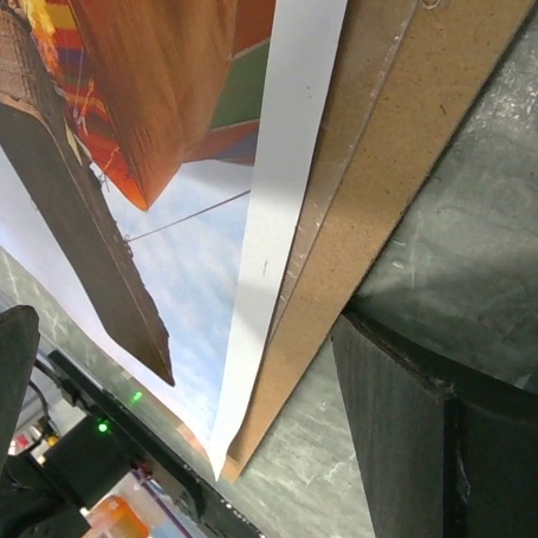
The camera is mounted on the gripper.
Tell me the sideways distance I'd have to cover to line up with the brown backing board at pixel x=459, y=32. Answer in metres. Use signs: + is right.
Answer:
+0.048
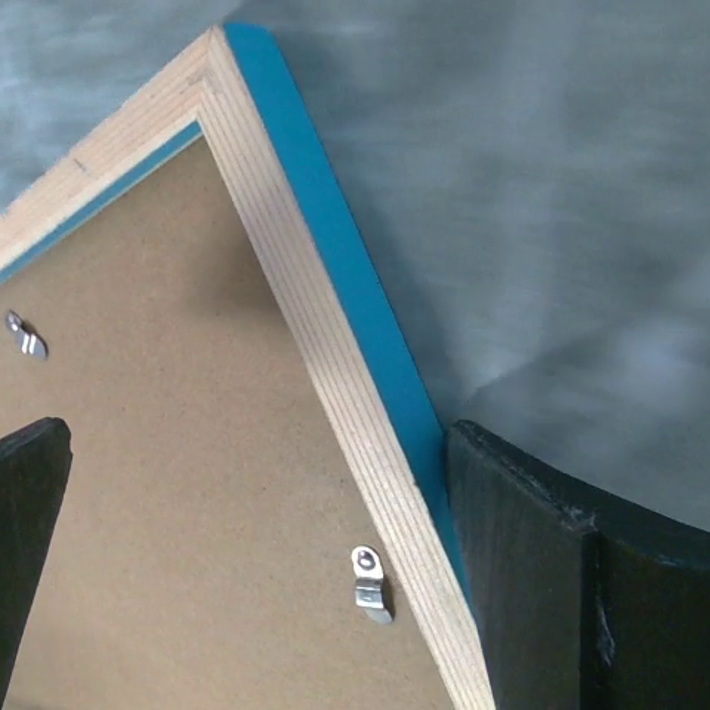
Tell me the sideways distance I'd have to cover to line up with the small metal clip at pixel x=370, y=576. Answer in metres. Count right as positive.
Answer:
+0.029
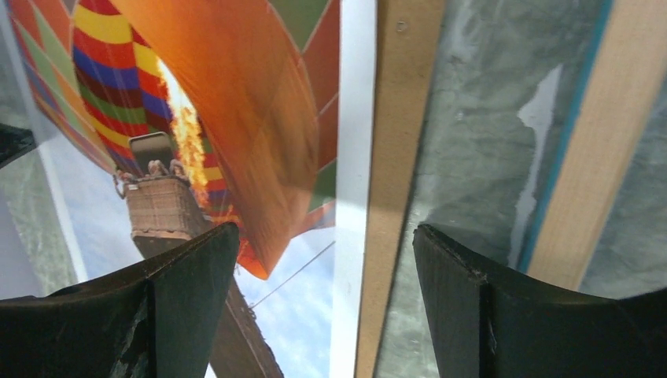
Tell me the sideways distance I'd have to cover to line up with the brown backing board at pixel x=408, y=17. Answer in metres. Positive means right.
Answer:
+0.030
